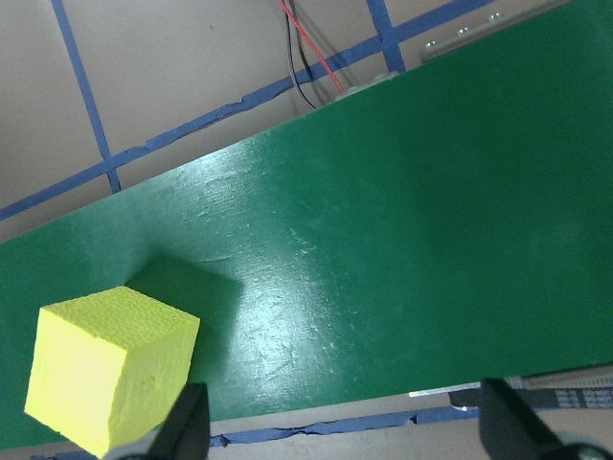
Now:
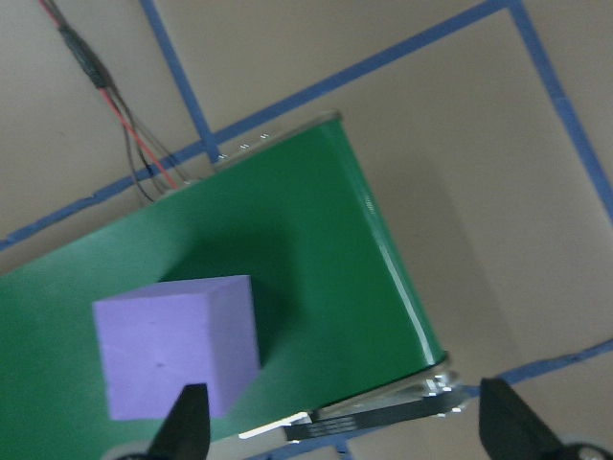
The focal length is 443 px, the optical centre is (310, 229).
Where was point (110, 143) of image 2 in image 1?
[266, 38]
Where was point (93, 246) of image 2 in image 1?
[256, 150]
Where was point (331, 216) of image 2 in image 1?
[589, 128]
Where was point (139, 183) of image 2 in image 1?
[299, 86]
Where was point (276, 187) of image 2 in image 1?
[510, 84]
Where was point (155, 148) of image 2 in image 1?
[320, 45]
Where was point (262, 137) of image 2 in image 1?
[461, 31]
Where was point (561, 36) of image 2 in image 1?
out of view
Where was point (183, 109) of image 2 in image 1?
out of view
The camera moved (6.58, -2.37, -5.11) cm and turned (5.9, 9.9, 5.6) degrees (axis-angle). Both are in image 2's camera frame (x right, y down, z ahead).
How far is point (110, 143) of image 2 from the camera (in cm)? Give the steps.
Same point in image 1: (266, 38)
Lens distortion: small
Corrected for the turn = (266, 38) rotated by (-5.9, -9.9, -5.6) degrees = (173, 93)
Shift in x = 173 − 110 = 63 px
Pixels from centre = 173 − 310 = -137 px
Depth = (focal length × move right − pixels from centre × move ahead) ÷ shift = (443 × 6.58 − (-137) × (-5.11)) ÷ 63 = (2914.94 − 700.07) ÷ 63 = 2214.87 ÷ 63 = 35.2 cm
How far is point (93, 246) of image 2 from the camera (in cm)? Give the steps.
Same point in image 1: (256, 150)
Lens distortion: small
Corrected for the turn = (256, 150) rotated by (-5.9, -9.9, -5.6) degrees = (172, 204)
Shift in x = 172 − 93 = 79 px
Pixels from centre = 172 − 310 = -138 px
Depth = (focal length × move right − pixels from centre × move ahead) ÷ shift = (443 × 6.58 − (-138) × (-5.11)) ÷ 79 = (2914.94 − 705.18) ÷ 79 = 2209.76 ÷ 79 = 28.0 cm
